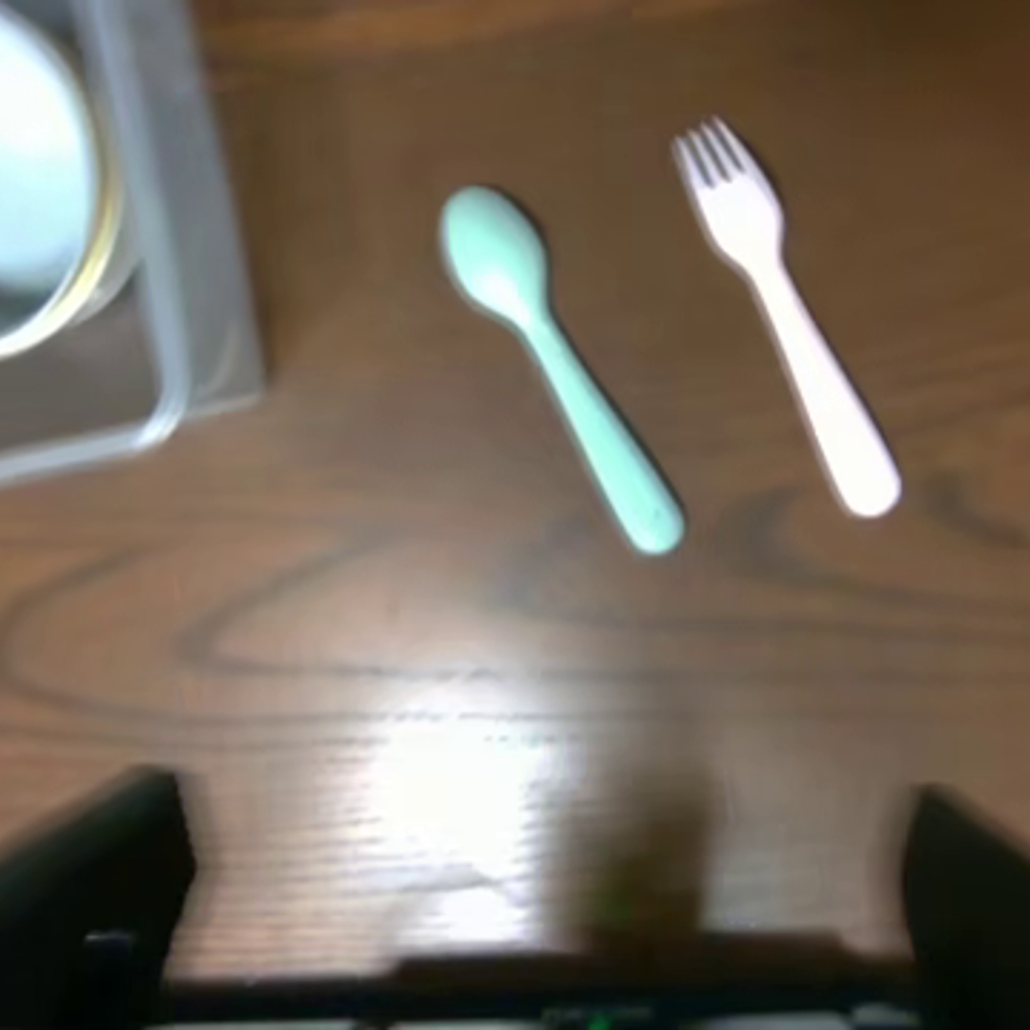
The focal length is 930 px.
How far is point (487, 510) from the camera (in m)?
0.374
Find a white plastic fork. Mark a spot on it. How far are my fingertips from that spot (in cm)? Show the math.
Where the fingertips would meet: pixel (530, 852), depth ≈ 9.5 cm
White plastic fork: pixel (728, 187), depth ≈ 34.1 cm
Forward = object depth - fingertip depth = 34.1 - 9.5 = 24.6 cm
Right of the fingertips ≈ 7.2 cm
Down from the fingertips ≈ -15.4 cm
Straight-line distance = sqrt(forward^2 + right^2 + down^2) = sqrt(24.6^2 + 7.2^2 + (-15.4)^2) = 29.9 cm
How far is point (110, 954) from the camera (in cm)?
8.0
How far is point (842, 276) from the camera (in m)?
0.347
